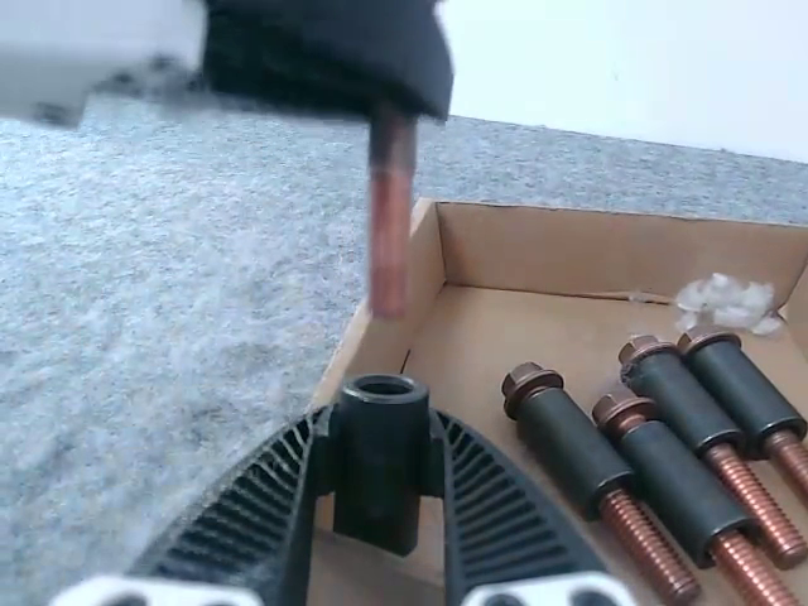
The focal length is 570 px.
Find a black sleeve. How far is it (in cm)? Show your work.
Pixel: (381, 480)
Opposite edges: (386, 374), (386, 551)
Size in pixels = 551 - 374 = 177 px
Physical size ≈ 3.7 cm
Depth = focal length · physical size / size in pixels = 570 · 3.7 / 177 = 11.9 cm
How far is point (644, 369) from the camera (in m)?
0.178
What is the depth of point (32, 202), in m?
0.338
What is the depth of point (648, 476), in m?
0.151
